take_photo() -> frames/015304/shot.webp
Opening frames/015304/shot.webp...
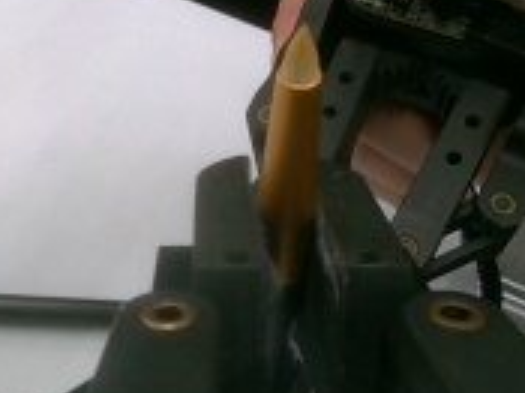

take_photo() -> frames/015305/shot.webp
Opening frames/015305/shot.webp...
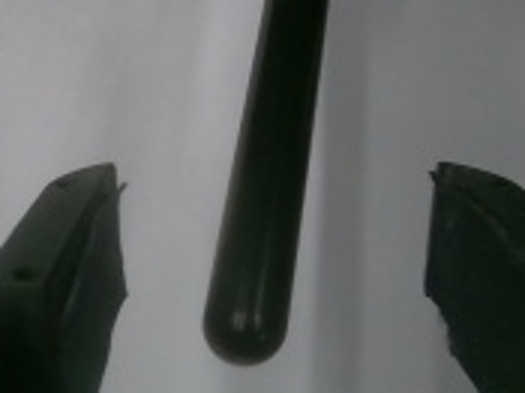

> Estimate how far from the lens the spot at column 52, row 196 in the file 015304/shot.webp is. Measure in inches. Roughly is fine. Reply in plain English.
Somewhere near 12 inches.
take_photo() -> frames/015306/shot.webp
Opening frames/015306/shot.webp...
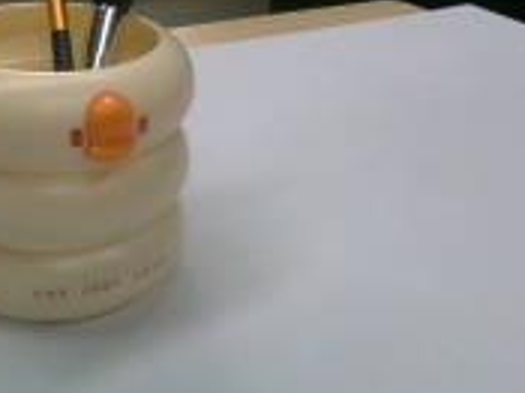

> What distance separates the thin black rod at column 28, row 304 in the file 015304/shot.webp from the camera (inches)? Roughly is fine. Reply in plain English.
The thin black rod at column 28, row 304 in the file 015304/shot.webp sits about 10 inches away.
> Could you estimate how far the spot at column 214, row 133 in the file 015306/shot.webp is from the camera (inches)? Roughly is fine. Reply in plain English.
15 inches.
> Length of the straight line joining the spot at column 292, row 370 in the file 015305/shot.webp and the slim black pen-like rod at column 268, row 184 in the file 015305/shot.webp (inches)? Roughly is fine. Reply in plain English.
It comes to 4 inches.
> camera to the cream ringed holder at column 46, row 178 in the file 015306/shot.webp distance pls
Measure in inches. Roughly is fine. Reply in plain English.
8 inches.
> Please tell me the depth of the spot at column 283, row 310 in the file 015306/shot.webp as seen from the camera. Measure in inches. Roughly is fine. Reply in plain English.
10 inches from the camera.
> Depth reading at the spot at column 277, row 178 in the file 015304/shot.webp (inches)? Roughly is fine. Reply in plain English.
Somewhere near 4 inches.
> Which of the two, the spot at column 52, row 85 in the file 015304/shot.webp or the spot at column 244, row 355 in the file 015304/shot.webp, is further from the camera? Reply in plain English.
It's the spot at column 52, row 85 in the file 015304/shot.webp.
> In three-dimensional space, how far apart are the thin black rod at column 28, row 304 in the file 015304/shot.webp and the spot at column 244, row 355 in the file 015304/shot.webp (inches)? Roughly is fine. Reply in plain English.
They're about 8 inches apart.
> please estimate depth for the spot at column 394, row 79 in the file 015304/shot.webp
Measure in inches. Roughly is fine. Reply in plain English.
Approximately 7 inches.
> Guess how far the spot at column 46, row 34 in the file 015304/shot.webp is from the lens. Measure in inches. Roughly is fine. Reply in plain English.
16 inches from the camera.
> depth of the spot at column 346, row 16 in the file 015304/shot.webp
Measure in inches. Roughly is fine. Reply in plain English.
Close to 7 inches.
